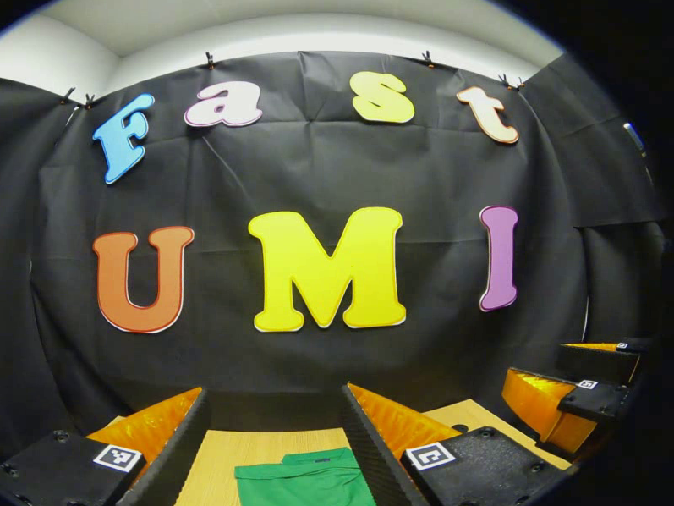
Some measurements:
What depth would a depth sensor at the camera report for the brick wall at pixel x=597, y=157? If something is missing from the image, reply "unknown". unknown
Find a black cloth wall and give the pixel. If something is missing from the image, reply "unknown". x=293, y=163
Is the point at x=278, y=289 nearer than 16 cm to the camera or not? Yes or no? no
